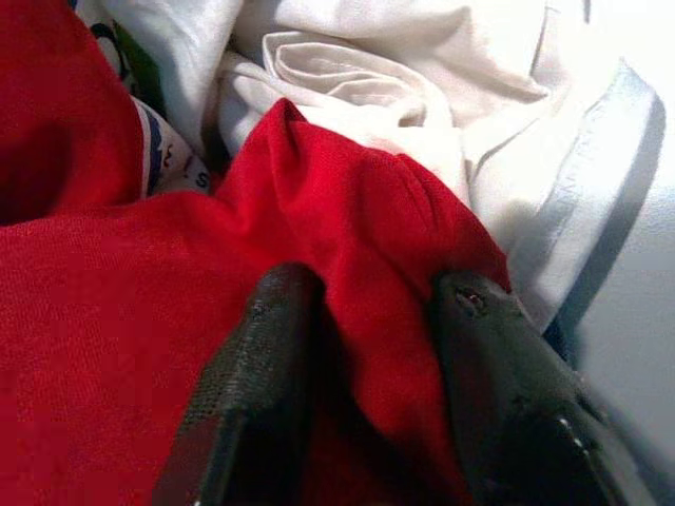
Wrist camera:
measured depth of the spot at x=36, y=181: 11.3 centimetres.
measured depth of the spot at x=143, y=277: 9.7 centimetres.
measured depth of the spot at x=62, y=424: 8.1 centimetres.
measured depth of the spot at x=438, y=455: 7.7 centimetres.
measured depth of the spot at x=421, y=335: 8.2 centimetres.
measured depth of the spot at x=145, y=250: 10.1 centimetres.
